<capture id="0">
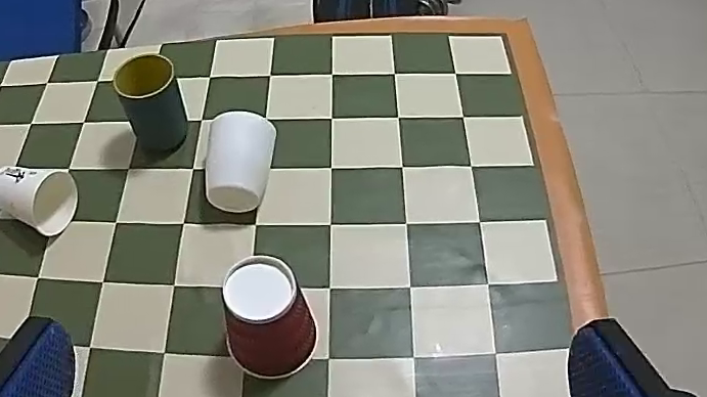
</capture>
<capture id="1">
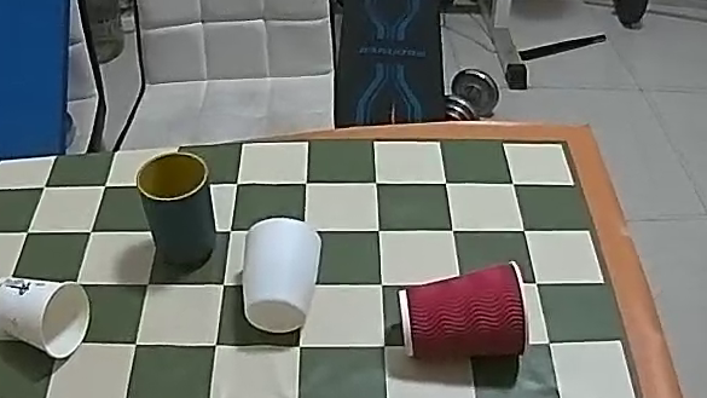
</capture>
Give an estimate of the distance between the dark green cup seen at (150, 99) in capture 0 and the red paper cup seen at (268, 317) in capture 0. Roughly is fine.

0.31m

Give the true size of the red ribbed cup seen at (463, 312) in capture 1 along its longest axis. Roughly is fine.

0.11m

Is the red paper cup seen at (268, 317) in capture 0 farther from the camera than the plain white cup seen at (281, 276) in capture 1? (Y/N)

N

